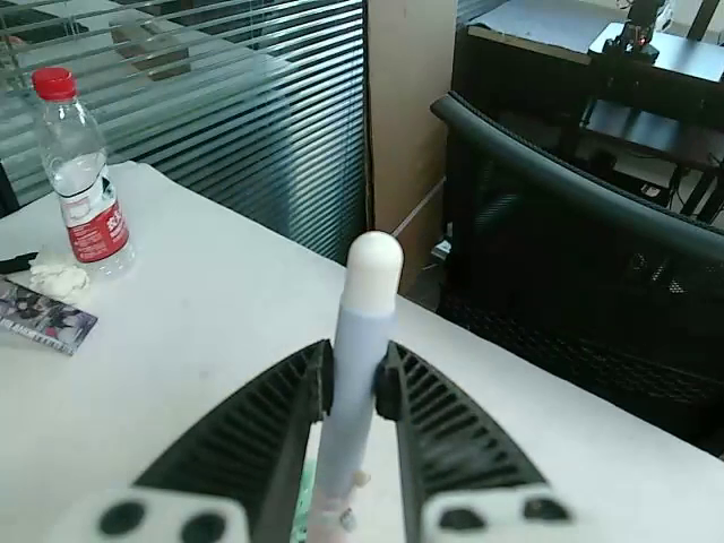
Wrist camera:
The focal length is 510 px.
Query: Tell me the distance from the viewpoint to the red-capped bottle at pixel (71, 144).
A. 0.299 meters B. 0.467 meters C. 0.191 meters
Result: B
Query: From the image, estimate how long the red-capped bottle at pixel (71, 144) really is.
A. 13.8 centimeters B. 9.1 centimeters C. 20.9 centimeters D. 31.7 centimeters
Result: C
